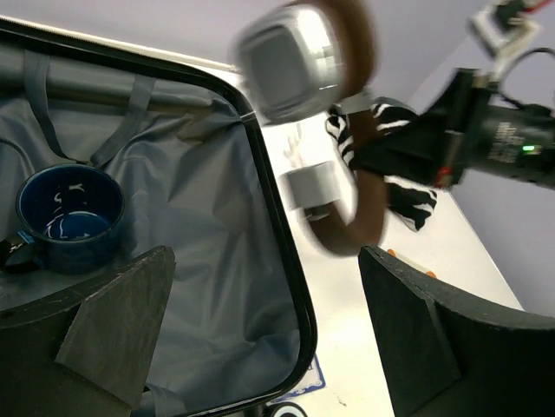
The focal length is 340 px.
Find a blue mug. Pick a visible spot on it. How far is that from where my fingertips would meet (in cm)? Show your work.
Where the fingertips would meet: pixel (266, 250), depth ≈ 14.9 cm
Blue mug: pixel (70, 206), depth ≈ 36.9 cm
Ahead = object depth - fingertip depth = 36.9 - 14.9 = 22.0 cm
Right of the fingertips ≈ -22.4 cm
Down from the fingertips ≈ -2.4 cm
Distance = √(ahead² + right² + down²) = √(22.0² + (-22.4)² + (-2.4)²) = 31.5 cm
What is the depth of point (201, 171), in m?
0.47
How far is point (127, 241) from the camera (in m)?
0.39
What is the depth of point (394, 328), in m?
0.11
